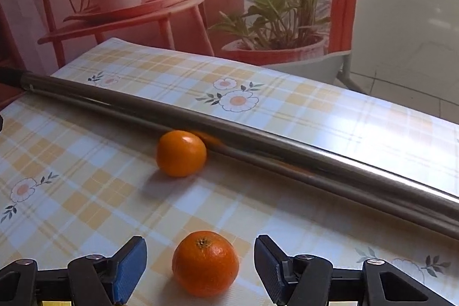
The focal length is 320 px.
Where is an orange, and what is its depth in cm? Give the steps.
Position in the image: (204, 261)
Edge pixels: (182, 240), (228, 287)
Size in pixels = √((228 − 182)² + (287 − 240)²) = 66 px
Physical size ≈ 3.7 cm
Distance from the camera = focal length × physical size ÷ size in pixels = 320 × 3.7 ÷ 66 = 17.9 cm
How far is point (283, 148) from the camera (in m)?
0.224
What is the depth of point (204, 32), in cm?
84.2
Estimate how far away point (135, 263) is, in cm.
11.6
